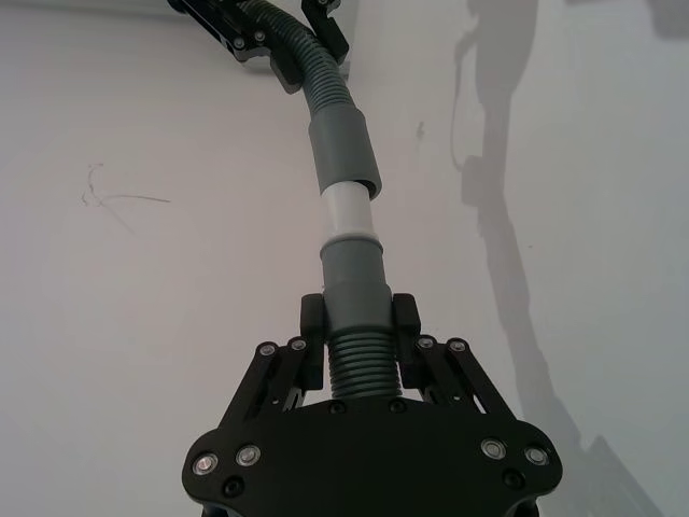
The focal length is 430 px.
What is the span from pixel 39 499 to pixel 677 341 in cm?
59.0

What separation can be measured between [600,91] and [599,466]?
0.397 ft

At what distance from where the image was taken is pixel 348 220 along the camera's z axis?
0.163 metres

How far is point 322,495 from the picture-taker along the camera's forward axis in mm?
84

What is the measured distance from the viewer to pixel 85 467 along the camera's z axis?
1.506 ft

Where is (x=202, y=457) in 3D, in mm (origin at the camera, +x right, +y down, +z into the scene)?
(-32, 44, 95)

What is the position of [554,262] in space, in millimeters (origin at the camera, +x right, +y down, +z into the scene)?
(77, 1, 154)

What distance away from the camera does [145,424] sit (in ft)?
1.543

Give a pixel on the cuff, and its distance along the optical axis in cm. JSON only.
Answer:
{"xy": [341, 152], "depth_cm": 18.2}

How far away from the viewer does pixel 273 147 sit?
2.124 feet

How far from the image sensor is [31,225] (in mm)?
599

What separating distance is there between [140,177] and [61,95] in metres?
0.194

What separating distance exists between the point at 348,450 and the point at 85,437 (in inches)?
19.86

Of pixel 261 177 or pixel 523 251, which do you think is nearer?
pixel 523 251

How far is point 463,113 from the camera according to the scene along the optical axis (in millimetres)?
261

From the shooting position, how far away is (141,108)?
65.5 cm

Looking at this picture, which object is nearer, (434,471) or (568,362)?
(434,471)

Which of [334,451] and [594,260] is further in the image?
[594,260]
